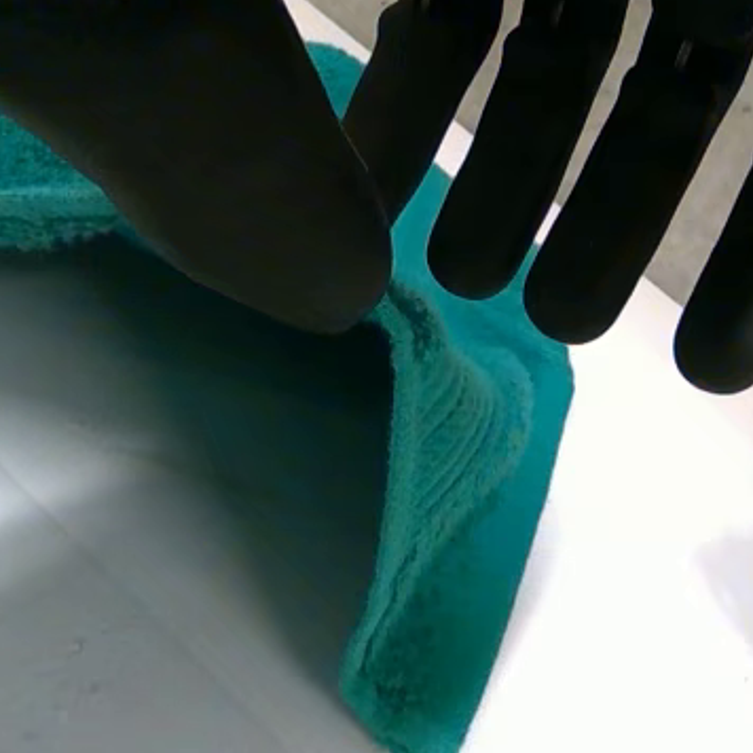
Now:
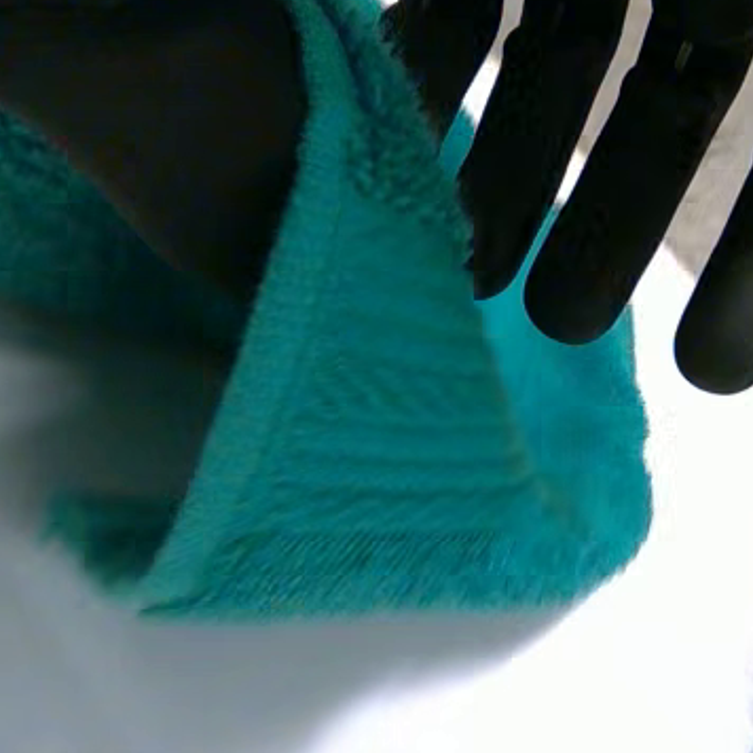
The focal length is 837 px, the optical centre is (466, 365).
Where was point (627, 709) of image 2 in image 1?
[682, 702]
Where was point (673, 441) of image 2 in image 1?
[675, 456]
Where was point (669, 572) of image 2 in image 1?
[693, 577]
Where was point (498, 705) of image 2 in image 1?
[582, 716]
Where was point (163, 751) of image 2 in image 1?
out of view
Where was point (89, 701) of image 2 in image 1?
out of view
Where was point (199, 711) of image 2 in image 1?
out of view
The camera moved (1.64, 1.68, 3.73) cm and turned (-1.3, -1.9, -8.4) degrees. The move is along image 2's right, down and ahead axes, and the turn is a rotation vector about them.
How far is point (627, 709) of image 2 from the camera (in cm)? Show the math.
In image 1: (682, 702)
Lens distortion: small
Corrected for the turn = (682, 702) rotated by (1.3, 1.9, 8.4) degrees = (659, 713)
Disparity in x = 659 - 627 = 32 px
Pixels from centre = 659 - 466 = 193 px
Depth = (focal length * move right - pixels from centre * move ahead) / disparity = (837 * 1.64 - 193 * 3.73) / 32 = (1372.68 - 719.89) / 32 = 652.79 / 32 = 20.4 cm
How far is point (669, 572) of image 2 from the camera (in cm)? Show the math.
In image 1: (693, 577)
Lens distortion: small
Corrected for the turn = (693, 577) rotated by (1.3, 1.9, 8.4) degrees = (689, 592)
Disparity in x = 689 - 669 = 20 px
Pixels from centre = 689 - 466 = 223 px
Depth = (focal length * move right - pixels from centre * move ahead) / disparity = (837 * 1.64 - 223 * 3.73) / 20 = (1372.68 - 831.79) / 20 = 540.89 / 20 = 27.0 cm
